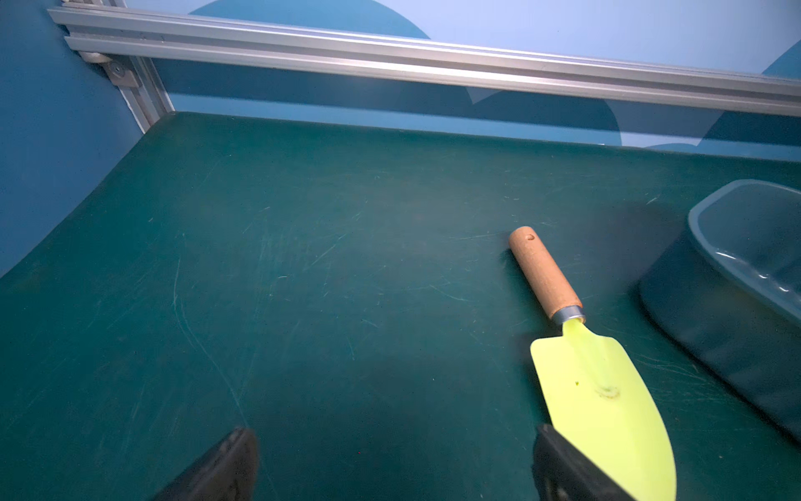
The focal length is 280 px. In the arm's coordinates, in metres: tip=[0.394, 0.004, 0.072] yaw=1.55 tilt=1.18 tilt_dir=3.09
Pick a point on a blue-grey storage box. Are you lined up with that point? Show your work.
Blue-grey storage box: at (721, 286)
Going straight down, the gripper lands at: (385, 461)
Offset right in the image ≈ 0.197 m
Offset up in the image ≈ 0.077 m
Image right, in the arm's axes = (cos(yaw), sin(yaw)) = (cos(1.55), sin(1.55)) = (0.021, 1.000)
Image up, in the arm's axes = (-sin(yaw), cos(yaw)) = (-1.000, 0.021)
Move = offset right × image right + offset up × image up = 0.197 × (0.021, 1.000) + 0.077 × (-1.000, 0.021) = (-0.073, 0.199) m
New position = tip + move = (0.394, 0.004) + (-0.073, 0.199) = (0.321, 0.203) m
Length of the move = √((-0.073)² + 0.199²) = 0.212 m
Lined up (within 0.02 m)? 0.212 ≥ 0.02, so no
